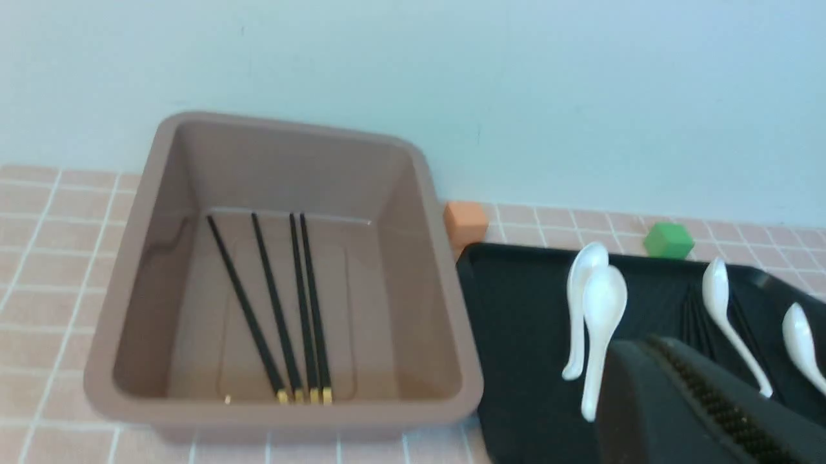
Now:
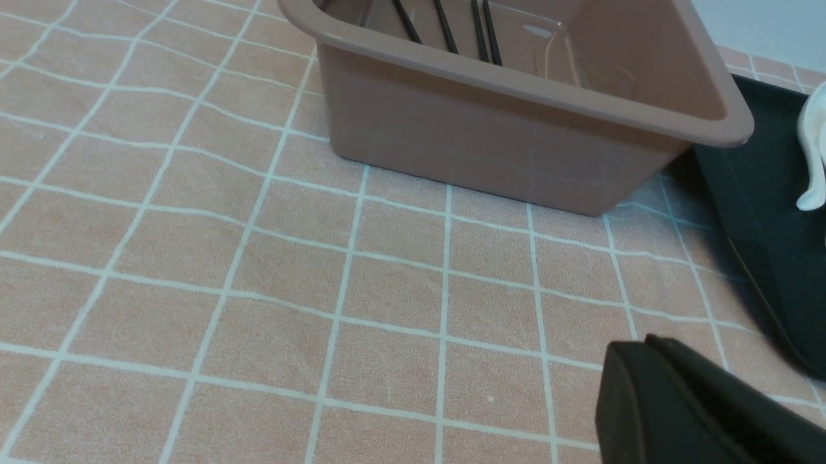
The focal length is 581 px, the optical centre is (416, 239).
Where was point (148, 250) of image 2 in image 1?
out of view
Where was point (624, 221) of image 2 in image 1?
[419, 437]
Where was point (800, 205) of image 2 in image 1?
[565, 375]
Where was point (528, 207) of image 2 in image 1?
[338, 448]
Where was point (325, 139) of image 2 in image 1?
[156, 427]
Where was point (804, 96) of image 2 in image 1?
[573, 254]
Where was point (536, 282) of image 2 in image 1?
out of view
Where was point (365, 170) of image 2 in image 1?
[193, 452]
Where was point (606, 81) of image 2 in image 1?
[401, 297]
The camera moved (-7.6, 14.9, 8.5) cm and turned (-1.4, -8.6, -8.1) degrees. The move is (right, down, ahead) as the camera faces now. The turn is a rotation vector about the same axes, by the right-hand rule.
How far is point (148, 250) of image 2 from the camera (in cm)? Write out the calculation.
Same point in image 1: out of view, so can't triangulate
Depth: about 24.7 cm
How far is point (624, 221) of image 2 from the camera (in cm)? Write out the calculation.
Same point in image 1: (419, 437)
Lens distortion: small
Corrected for the turn = (419, 437) rotated by (1.4, 8.6, 8.1) degrees = (479, 428)
Shift in y = 428 - 221 = 207 px
Pixels from centre = 428 - 239 = 189 px
Depth = (focal length * move down - pixels from centre * move ahead) / shift = (581 * 14.9 - 189 * 8.5) / 207 = (8656.9 - 1606.5) / 207 = 7050.4 / 207 = 34.1 cm
